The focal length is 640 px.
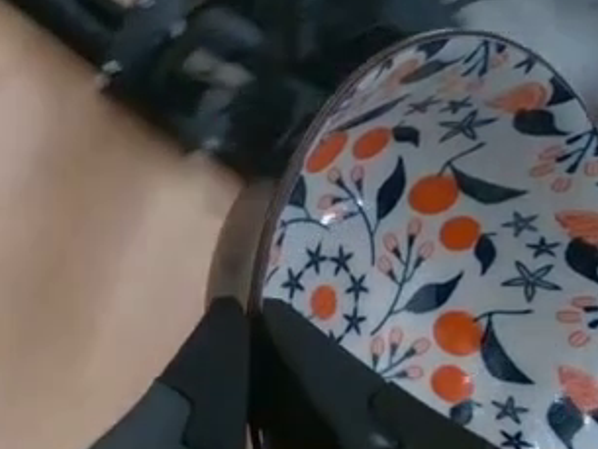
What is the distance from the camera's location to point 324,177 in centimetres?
15.5

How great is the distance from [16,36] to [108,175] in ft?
0.50

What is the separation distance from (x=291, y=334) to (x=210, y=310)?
15 mm

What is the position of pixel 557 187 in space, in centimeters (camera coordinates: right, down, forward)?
(6.5, -1.0, 17.9)

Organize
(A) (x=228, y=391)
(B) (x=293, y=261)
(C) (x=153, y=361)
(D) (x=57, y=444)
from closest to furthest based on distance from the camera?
(A) (x=228, y=391), (B) (x=293, y=261), (D) (x=57, y=444), (C) (x=153, y=361)

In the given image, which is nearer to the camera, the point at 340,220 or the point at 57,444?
the point at 340,220

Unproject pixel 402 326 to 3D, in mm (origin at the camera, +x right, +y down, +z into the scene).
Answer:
(26, 27, 174)

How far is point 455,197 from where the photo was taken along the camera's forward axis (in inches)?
7.01

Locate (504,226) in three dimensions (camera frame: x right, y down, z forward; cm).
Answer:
(5.3, 0.1, 18.1)

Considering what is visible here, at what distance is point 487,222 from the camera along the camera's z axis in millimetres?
181

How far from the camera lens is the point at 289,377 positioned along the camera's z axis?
76 millimetres

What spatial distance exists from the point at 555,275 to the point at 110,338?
1.112 feet

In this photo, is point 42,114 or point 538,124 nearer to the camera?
point 538,124

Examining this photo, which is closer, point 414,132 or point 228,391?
point 228,391

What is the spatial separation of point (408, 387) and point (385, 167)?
0.185 feet

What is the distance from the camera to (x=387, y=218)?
0.559ft

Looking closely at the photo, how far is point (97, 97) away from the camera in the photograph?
0.56 m

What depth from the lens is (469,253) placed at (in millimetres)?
181

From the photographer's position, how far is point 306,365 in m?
0.08

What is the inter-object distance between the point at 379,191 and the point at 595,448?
0.08 meters

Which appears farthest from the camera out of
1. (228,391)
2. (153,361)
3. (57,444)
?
(153,361)

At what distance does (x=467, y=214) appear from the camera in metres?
0.18

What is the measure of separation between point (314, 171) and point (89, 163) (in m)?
0.41
